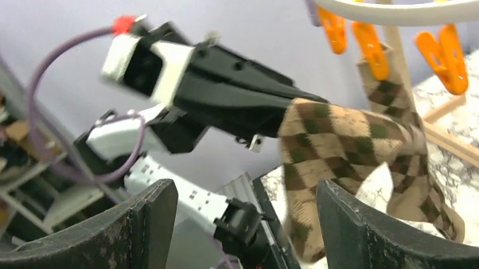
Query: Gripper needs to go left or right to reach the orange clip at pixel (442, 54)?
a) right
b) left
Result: a
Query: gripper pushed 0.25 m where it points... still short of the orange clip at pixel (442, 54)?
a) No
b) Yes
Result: a
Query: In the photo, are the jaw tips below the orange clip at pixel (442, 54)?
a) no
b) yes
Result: b
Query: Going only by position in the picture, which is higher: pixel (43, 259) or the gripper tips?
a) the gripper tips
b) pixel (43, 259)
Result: a
